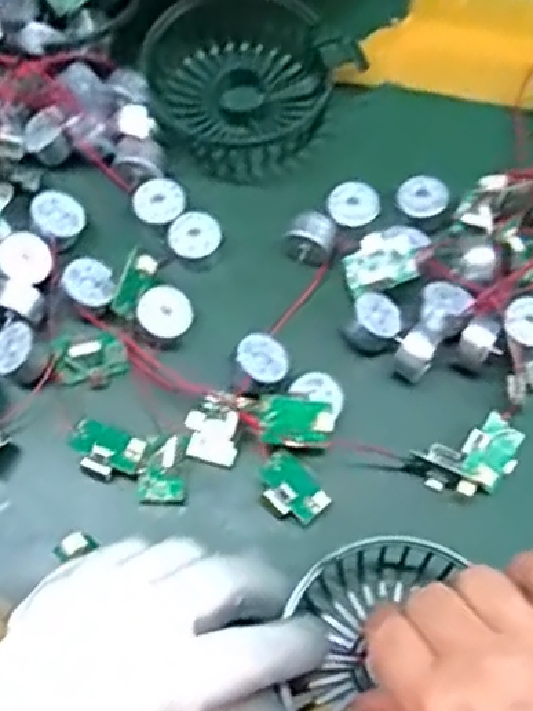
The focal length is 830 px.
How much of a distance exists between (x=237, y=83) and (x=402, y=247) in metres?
0.124

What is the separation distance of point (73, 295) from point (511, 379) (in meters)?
0.194

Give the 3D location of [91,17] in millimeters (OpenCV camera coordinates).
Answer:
(-83, -160, 422)

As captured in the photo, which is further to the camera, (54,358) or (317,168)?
(317,168)

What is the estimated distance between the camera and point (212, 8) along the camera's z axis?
43.5 centimetres

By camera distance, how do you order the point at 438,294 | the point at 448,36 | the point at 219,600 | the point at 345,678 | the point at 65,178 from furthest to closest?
the point at 448,36, the point at 65,178, the point at 438,294, the point at 345,678, the point at 219,600

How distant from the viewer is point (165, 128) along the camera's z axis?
412mm

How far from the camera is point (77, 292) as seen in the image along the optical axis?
0.373m

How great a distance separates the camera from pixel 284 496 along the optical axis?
0.333m

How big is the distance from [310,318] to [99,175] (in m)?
0.125

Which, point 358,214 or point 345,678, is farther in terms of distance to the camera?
point 358,214

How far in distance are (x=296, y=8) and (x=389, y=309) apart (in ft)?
0.534

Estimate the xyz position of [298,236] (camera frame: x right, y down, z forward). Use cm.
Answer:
(1.5, -5.3, 38.1)

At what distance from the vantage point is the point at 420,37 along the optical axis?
454mm

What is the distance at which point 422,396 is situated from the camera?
372mm

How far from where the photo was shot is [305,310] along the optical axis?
0.383 metres

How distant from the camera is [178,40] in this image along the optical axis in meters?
0.430

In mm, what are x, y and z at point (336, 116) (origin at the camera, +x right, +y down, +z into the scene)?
(36, -119, 431)

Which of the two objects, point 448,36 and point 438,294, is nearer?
point 438,294

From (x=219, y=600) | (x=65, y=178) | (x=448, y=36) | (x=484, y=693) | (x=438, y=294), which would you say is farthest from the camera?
(x=448, y=36)

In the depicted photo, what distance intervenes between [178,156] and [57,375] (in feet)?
0.401

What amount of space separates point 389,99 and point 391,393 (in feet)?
0.517

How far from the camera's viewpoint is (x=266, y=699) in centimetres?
28.0
